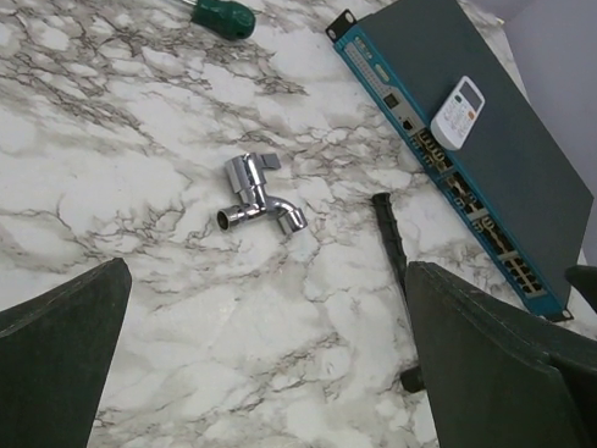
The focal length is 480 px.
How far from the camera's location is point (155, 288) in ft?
1.146

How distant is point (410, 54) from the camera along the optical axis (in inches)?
23.66

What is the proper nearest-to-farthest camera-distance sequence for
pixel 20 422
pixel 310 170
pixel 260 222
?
pixel 20 422 → pixel 260 222 → pixel 310 170

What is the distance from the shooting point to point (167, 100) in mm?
412

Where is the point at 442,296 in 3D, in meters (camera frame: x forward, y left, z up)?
(0.121, -0.036, -0.018)

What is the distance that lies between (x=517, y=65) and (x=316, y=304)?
0.750 m

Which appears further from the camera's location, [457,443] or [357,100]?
[357,100]

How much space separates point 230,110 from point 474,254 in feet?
1.171

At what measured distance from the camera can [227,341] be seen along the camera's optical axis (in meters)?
0.369

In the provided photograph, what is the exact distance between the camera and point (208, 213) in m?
0.398

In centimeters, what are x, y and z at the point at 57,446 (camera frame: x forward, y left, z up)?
(10.6, 5.4, -5.0)

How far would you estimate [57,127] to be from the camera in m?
0.347

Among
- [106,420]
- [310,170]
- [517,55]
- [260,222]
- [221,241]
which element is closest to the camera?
[106,420]

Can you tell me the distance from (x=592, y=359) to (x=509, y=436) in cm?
2.4

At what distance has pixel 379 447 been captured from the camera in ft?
1.374

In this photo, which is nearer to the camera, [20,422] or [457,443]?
[20,422]

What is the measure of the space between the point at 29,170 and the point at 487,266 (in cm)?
52.5

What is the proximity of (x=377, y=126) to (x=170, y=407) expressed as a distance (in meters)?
0.398

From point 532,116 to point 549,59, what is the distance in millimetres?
230

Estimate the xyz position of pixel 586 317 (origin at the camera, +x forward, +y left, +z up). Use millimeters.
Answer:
(724, -435, -142)

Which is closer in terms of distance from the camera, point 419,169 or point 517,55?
point 419,169

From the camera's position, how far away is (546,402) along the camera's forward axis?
7.7 centimetres

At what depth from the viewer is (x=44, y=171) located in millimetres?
331
